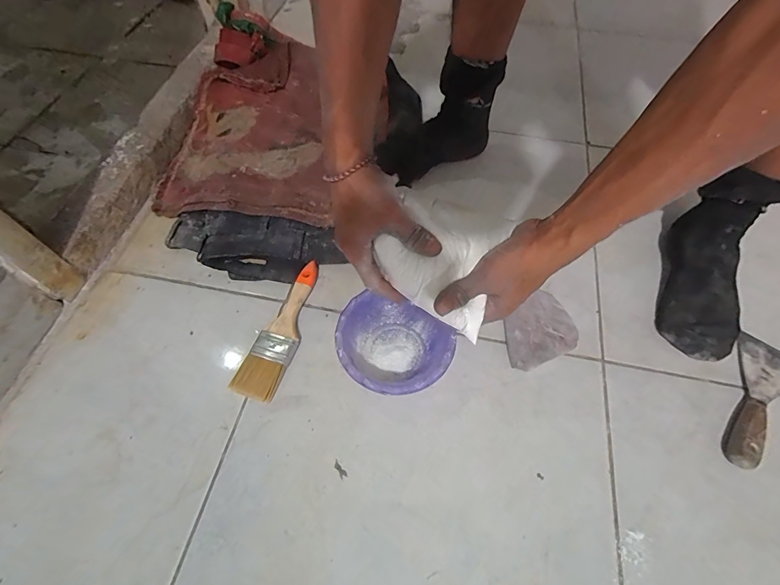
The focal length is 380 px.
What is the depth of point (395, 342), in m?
0.41
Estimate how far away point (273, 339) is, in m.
0.46
